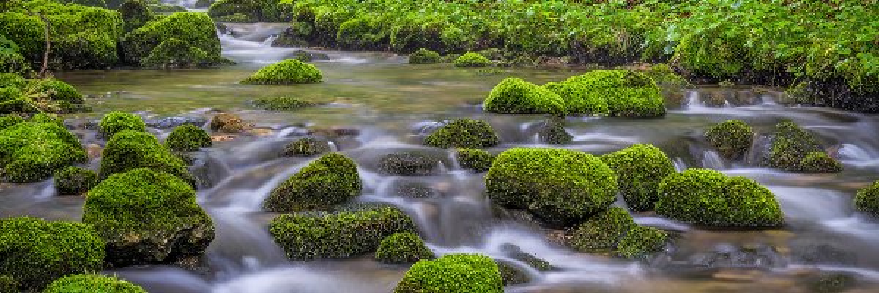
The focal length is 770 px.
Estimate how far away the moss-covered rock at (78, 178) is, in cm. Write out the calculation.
Edge pixels: (53, 179), (98, 179)
Real size ≈ 39.7 cm
Size in pixels = 98 − 53 = 45 px
Distance = focal length × real size / size in pixels = 770 × 39.7 / 45 = 679.3 cm
